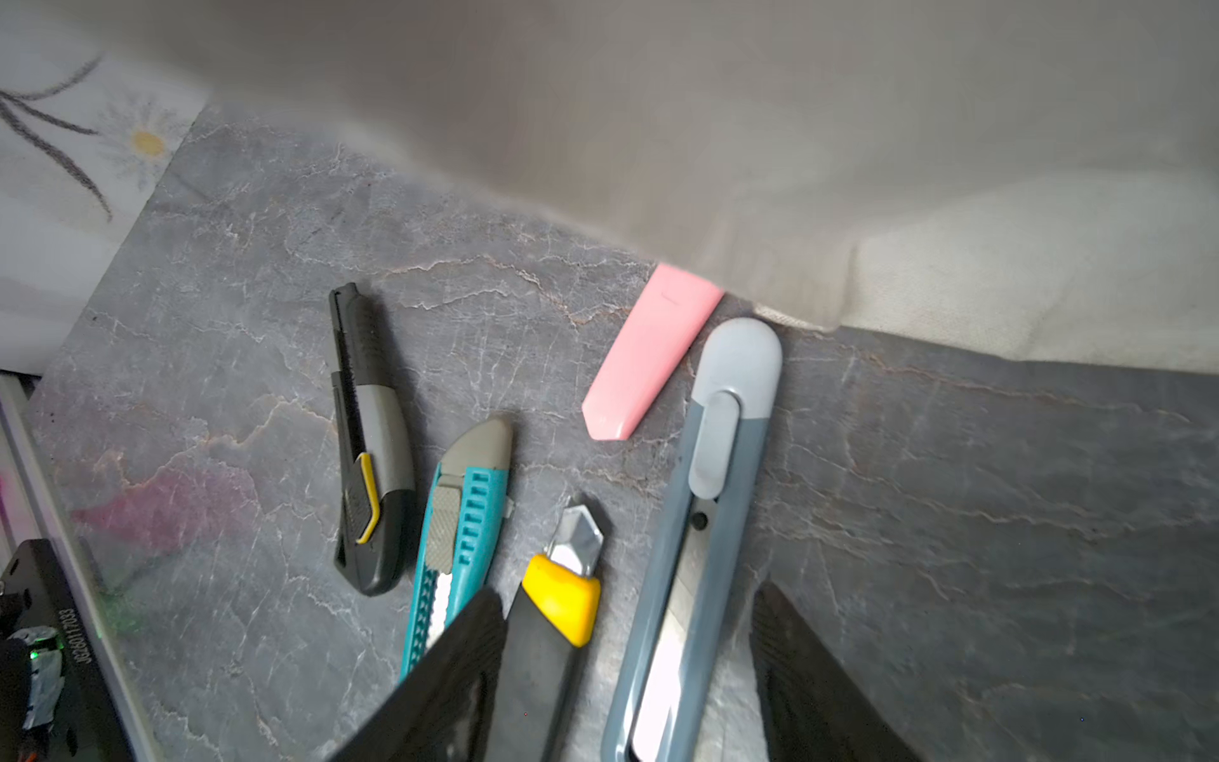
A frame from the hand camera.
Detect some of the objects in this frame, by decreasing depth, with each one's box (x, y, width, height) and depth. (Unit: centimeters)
gray utility knife: [329, 283, 90, 313]; 17.9 cm
teal utility knife: [401, 418, 111, 260]; 17.3 cm
pink utility knife: [582, 264, 142, 176]; 16.6 cm
yellow black utility knife: [484, 505, 120, 257]; 15.2 cm
gray utility knife: [602, 318, 180, 444]; 13.7 cm

